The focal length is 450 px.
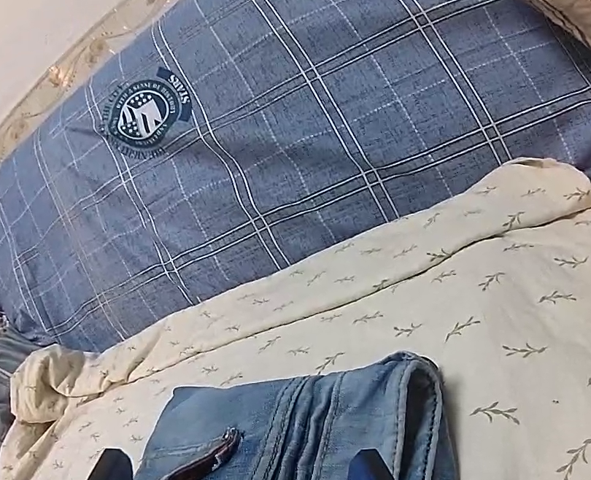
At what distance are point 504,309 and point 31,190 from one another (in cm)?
76.2

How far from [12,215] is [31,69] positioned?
41.5 centimetres

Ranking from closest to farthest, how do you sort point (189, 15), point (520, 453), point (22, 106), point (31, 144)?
point (520, 453), point (189, 15), point (31, 144), point (22, 106)

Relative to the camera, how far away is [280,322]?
451mm

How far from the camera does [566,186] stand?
347 mm

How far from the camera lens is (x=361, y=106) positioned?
52.0cm

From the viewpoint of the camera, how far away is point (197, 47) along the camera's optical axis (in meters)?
0.586

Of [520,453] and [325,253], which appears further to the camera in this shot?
[325,253]

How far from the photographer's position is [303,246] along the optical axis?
559 millimetres

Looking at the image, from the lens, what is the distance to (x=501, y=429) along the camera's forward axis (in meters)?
0.196

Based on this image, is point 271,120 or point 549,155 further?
point 271,120

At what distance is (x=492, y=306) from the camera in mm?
278

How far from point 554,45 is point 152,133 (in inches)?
21.50

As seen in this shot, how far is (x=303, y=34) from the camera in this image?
533 mm

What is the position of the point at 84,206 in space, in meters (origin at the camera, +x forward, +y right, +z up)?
(0.666, -0.334, 0.066)

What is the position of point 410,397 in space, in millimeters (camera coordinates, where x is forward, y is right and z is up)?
(210, 59, -76)

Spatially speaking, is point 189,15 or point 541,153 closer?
point 541,153

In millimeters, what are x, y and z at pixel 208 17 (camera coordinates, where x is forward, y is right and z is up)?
(582, -111, 327)

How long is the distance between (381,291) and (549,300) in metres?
0.162

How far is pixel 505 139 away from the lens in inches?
18.36

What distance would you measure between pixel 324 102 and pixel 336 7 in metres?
0.132

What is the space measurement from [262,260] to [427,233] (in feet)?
0.757

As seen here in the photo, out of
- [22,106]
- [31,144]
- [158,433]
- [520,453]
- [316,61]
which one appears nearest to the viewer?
[520,453]
